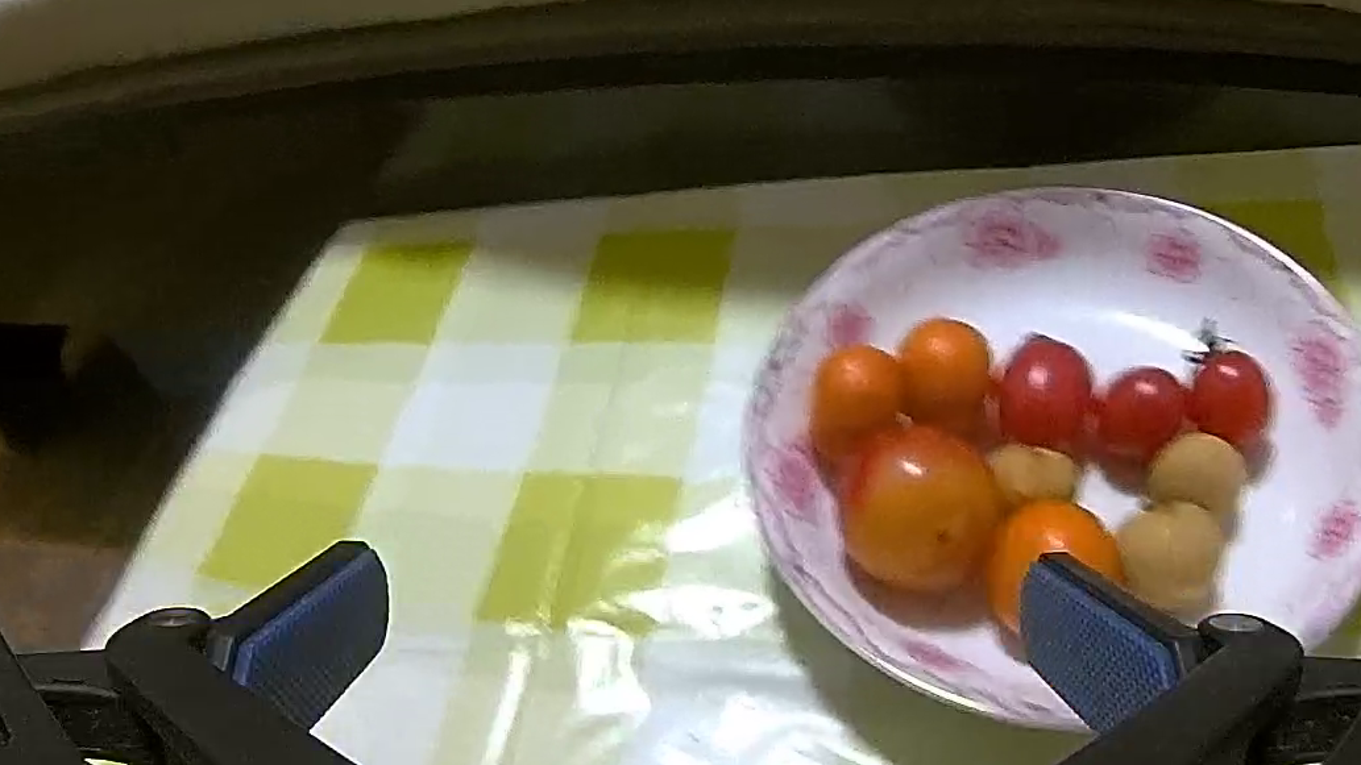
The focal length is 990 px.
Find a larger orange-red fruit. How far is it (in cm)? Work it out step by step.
Location: (922, 511)
Edge pixels: (887, 589), (953, 434)
Apparent size = sqrt((953 - 887)^2 + (589 - 434)^2) = 168 px
Actual size: about 4.3 cm
Distance from the camera = focal length * actual size / apparent size = 990 * 4.3 / 168 = 25.3 cm
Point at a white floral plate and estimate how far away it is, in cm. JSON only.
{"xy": [1332, 369], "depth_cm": 25.1}
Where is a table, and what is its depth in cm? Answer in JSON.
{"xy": [502, 420], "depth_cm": 34.0}
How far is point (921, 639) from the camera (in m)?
0.237
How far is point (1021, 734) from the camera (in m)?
0.229
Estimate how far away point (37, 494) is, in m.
0.749
